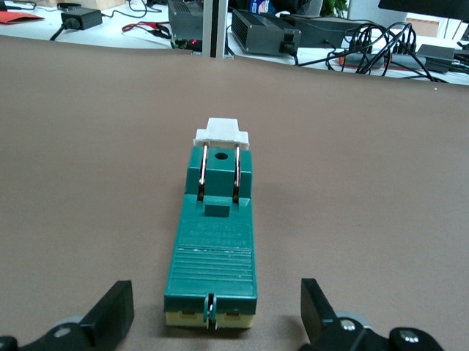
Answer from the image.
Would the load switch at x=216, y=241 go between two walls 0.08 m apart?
yes
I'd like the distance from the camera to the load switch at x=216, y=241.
5.9 in
